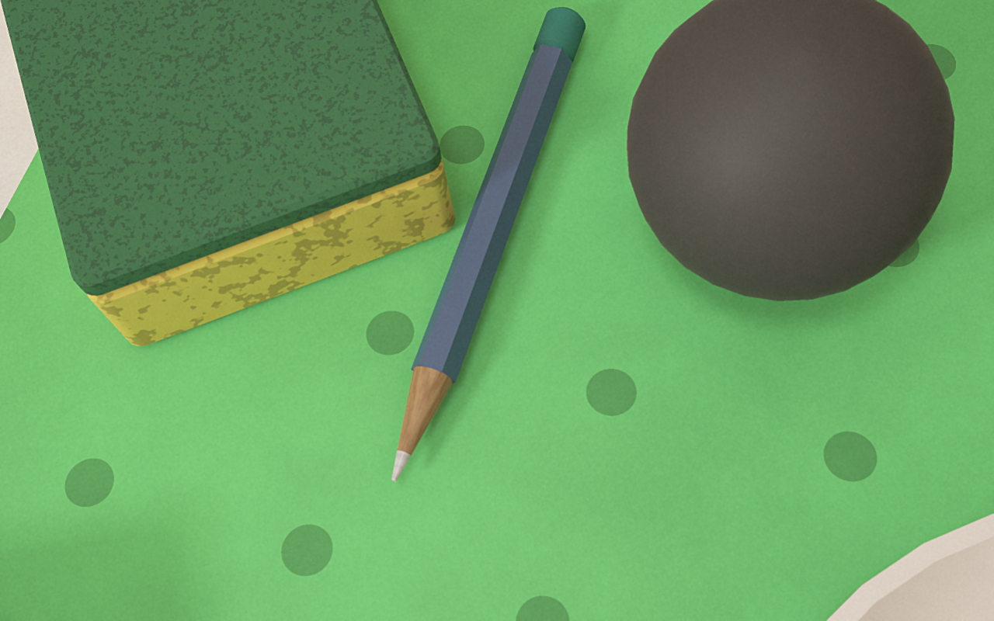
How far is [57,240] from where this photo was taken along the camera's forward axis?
0.823 ft

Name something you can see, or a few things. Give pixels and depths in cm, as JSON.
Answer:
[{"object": "pencil", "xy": [488, 226], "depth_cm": 23.5}]

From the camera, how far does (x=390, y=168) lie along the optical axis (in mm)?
216

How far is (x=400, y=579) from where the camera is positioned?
0.707 feet

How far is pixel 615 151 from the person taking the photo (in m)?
0.249

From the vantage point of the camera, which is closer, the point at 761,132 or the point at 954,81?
the point at 761,132

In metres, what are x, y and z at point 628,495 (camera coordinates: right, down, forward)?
(0.024, 0.034, 0.219)

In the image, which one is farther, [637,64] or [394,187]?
[637,64]

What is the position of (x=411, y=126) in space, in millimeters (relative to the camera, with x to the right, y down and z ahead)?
(-16, -34, 220)

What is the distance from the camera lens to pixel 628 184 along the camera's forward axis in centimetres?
24.6

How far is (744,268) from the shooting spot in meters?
0.201

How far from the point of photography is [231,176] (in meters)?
0.218

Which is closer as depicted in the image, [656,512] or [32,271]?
[656,512]

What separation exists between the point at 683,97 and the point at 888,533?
0.281 feet

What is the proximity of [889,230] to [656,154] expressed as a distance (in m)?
0.040

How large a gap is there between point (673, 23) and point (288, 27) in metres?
0.085

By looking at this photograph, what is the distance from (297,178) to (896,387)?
117mm

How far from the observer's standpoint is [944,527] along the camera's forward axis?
21.2 centimetres
